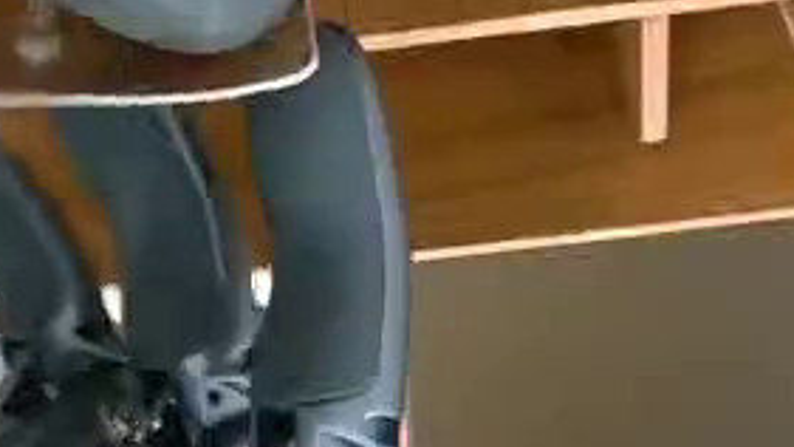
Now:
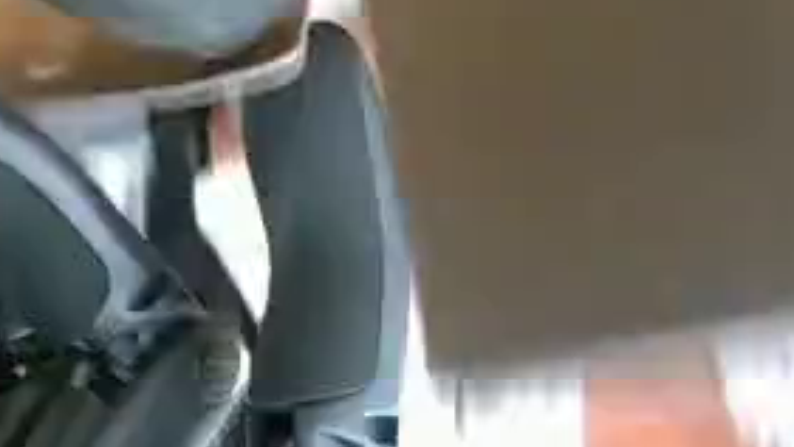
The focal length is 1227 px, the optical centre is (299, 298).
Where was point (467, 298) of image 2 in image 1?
out of view
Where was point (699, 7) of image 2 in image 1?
out of view
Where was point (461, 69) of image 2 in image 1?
out of view
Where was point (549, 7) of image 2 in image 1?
out of view
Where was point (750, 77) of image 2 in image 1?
out of view
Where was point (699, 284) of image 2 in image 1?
out of view
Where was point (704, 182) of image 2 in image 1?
out of view
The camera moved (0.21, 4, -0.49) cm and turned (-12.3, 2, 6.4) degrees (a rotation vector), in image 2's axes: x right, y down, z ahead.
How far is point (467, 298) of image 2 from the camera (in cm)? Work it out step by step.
Same point in image 1: out of view, so can't triangulate
Depth ≈ 23.7 cm
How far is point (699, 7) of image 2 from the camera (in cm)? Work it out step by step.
Same point in image 1: out of view, so can't triangulate
Depth ≈ 25.5 cm
